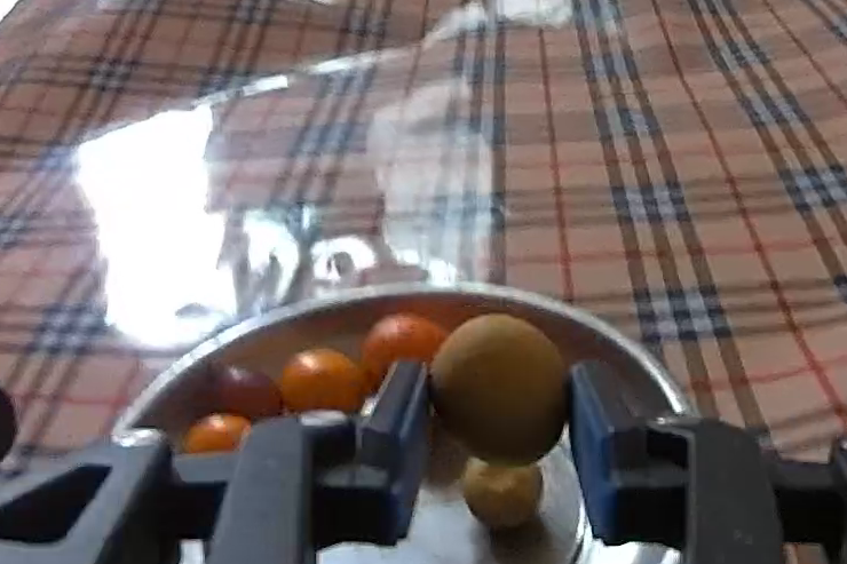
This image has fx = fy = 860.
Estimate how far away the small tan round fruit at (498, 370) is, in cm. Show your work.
Real size ≈ 2.4 cm
Endpoints: (498, 315), (498, 463)
Apparent size = 463 − 315 = 148 px
Depth = focal length × real size / apparent size = 860 × 2.4 / 148 = 13.9 cm
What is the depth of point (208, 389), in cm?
32.3
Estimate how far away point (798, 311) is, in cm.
37.4
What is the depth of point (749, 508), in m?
0.077
